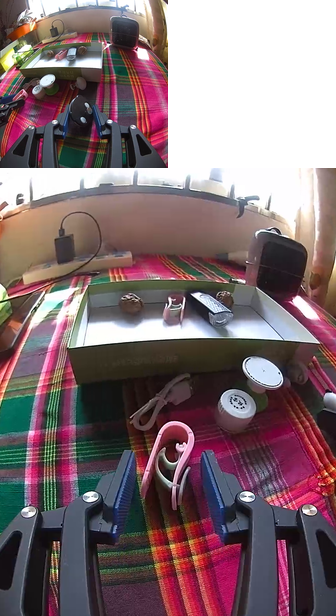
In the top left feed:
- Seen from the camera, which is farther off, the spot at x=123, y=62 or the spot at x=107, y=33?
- Of the two, the spot at x=123, y=62 and the spot at x=107, y=33, the farther is the spot at x=107, y=33.
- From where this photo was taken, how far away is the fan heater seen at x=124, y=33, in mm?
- From where the picture was taken, the fan heater seen at x=124, y=33 is about 219 mm away.
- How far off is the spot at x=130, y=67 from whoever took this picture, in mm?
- In this image, the depth of the spot at x=130, y=67 is roughly 190 mm.
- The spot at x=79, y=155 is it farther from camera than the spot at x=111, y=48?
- No.
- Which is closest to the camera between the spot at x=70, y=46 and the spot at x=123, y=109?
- From the camera's viewpoint, the closer of the spot at x=70, y=46 and the spot at x=123, y=109 is the spot at x=123, y=109.
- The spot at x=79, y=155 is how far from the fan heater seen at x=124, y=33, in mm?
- The vector from the fan heater seen at x=124, y=33 to the spot at x=79, y=155 has a length of 351 mm.
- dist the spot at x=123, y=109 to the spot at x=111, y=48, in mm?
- The segment joining the spot at x=123, y=109 and the spot at x=111, y=48 has a length of 242 mm.
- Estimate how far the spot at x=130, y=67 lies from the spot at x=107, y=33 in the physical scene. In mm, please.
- Measured point to point, the spot at x=107, y=33 and the spot at x=130, y=67 are 417 mm apart.
